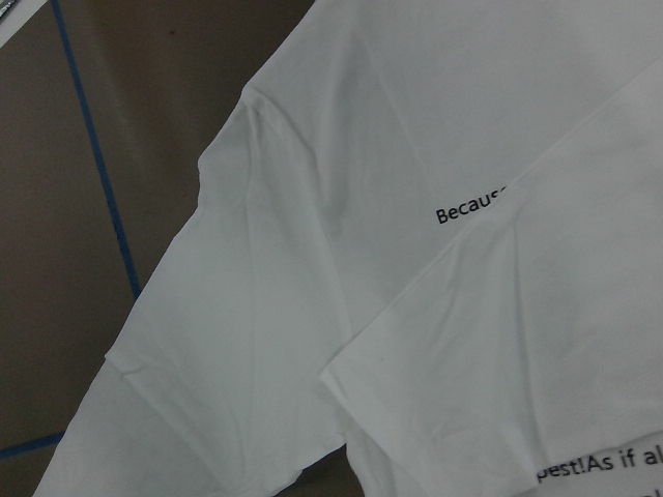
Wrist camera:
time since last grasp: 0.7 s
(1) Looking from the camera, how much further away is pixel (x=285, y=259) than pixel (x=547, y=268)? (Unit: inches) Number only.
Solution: 3.2
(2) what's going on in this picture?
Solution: a crumpled, folded white garment with some black printed text lies on a brown surface marked with blue lines.
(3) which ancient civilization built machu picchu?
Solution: the inca
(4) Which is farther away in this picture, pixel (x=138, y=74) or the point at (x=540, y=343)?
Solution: pixel (x=138, y=74)
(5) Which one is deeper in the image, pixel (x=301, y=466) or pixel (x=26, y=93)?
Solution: pixel (x=26, y=93)
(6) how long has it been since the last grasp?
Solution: 0.7 s
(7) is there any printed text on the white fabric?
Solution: yes, there is
